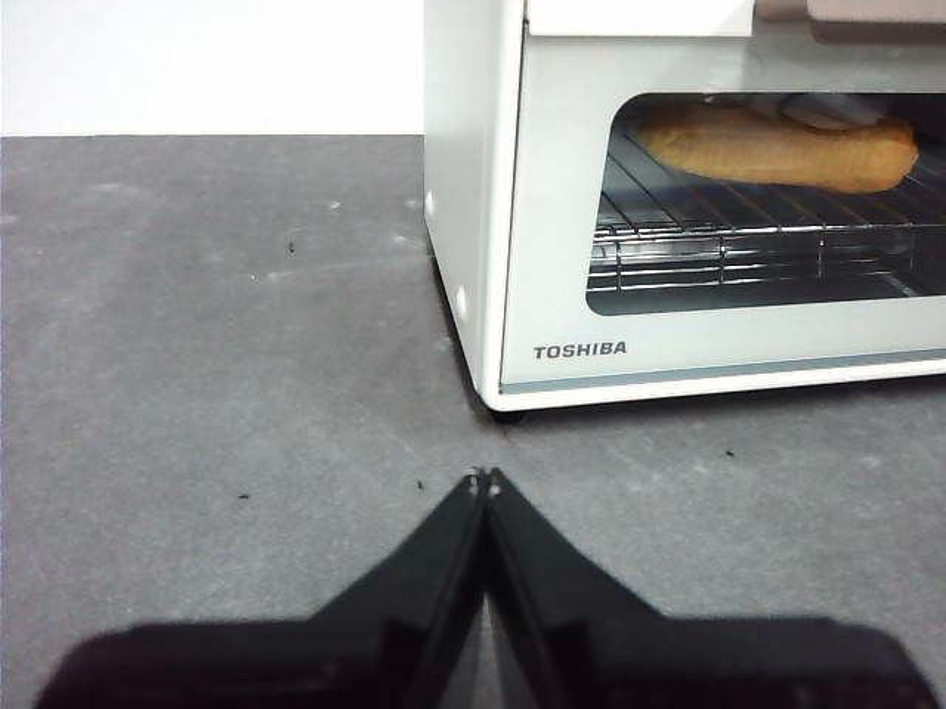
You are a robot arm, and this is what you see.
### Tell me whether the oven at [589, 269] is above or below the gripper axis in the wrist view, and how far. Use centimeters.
up by 1.2cm

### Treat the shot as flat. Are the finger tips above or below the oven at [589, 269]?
below

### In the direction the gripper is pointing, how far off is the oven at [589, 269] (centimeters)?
14.9cm

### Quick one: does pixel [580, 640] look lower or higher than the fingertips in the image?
lower

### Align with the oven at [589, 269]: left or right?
right

